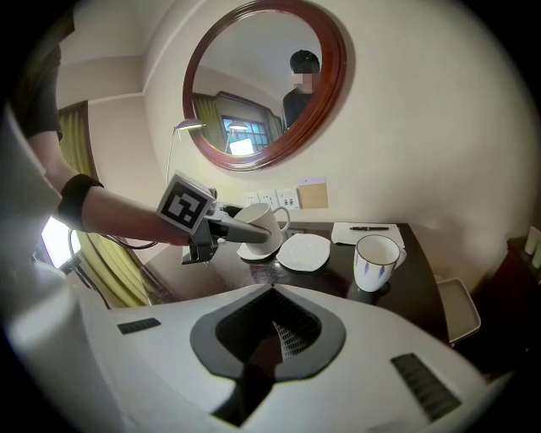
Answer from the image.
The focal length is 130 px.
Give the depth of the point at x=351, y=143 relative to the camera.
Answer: 30.9 centimeters
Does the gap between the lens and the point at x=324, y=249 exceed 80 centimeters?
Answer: no
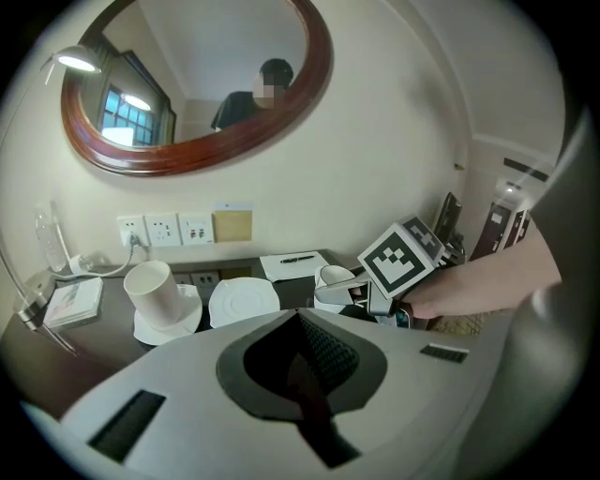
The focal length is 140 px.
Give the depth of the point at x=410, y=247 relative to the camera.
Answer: 11.6 centimeters
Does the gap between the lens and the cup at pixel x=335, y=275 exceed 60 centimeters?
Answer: no
